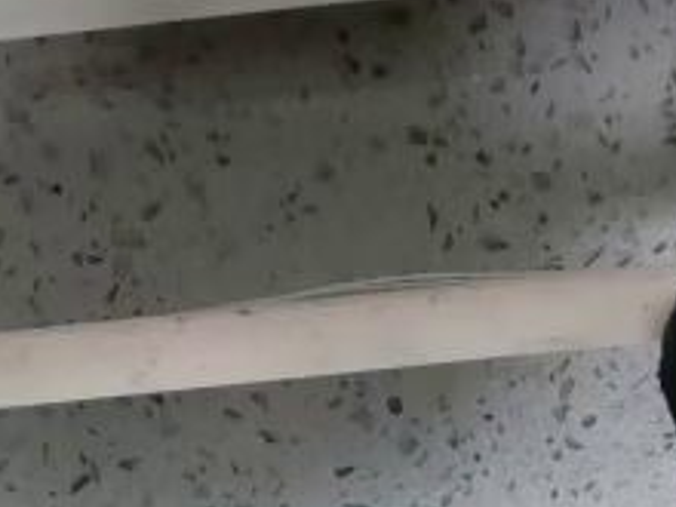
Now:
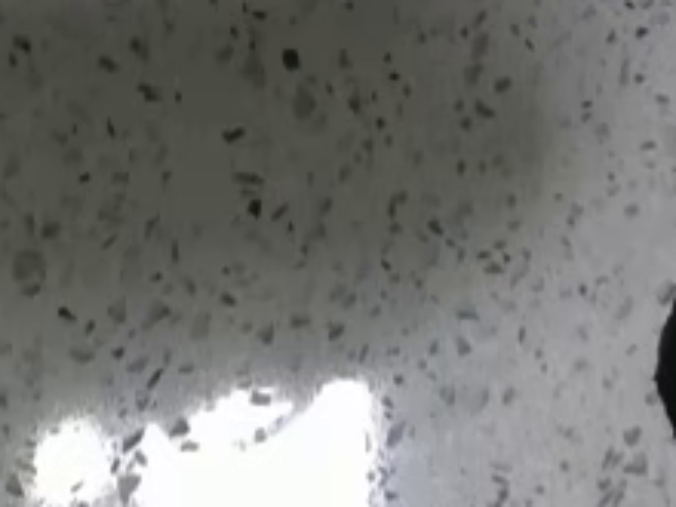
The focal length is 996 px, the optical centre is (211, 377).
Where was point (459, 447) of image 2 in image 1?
out of view
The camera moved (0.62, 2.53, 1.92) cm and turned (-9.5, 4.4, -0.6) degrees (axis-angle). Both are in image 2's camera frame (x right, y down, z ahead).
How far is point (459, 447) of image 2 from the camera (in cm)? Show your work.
Match in image 1: out of view, so can't triangulate
Estimated depth ≈ 17.3 cm
